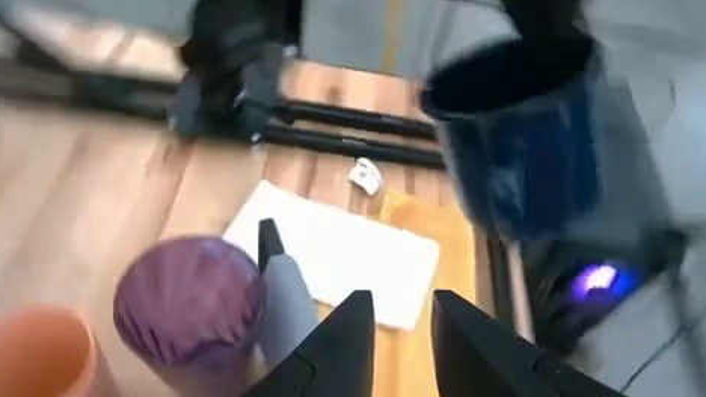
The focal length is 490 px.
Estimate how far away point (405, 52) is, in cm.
228.8
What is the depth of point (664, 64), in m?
2.60
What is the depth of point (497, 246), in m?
0.61
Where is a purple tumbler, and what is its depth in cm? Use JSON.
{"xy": [190, 295], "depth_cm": 30.7}
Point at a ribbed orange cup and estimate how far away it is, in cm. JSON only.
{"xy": [29, 367], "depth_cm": 33.8}
